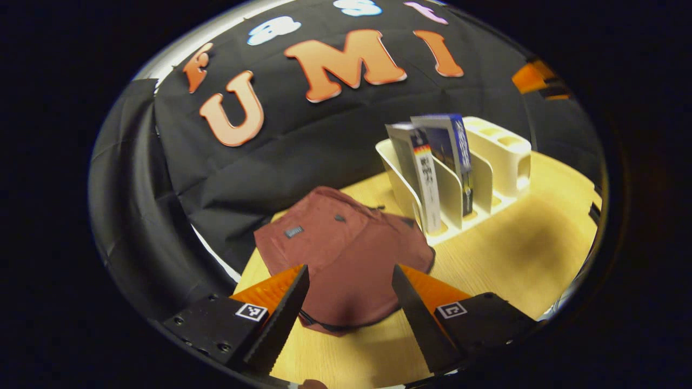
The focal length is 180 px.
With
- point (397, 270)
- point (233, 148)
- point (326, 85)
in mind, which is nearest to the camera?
point (397, 270)

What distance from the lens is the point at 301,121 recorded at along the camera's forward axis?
0.384 meters

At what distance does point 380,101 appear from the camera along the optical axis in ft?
1.183

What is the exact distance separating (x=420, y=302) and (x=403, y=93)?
1.567 ft

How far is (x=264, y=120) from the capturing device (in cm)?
38.4

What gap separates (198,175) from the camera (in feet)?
1.408

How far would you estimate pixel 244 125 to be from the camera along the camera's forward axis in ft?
1.248

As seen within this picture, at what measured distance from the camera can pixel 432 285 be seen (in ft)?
0.300

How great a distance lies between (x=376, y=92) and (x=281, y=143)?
0.285 metres

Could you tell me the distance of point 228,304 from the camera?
57 millimetres

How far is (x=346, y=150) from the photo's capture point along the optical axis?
42.1 cm

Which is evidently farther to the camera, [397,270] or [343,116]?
[343,116]

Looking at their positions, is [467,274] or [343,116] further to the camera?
[343,116]

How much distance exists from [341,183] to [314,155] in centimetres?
11.4

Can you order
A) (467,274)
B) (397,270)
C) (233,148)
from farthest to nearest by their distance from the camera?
(233,148) → (467,274) → (397,270)

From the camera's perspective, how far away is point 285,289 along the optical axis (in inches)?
3.71

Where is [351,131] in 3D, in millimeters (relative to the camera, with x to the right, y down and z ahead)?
(17, -187, 396)

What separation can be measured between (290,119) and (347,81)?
17.9 centimetres

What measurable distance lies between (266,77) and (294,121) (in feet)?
0.600

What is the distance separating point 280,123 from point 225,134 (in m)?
0.180

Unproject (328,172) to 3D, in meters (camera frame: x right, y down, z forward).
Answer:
(-0.042, -0.077, 0.451)

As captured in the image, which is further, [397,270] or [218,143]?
[218,143]

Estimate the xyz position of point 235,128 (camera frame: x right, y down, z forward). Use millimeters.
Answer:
(-304, -223, 379)
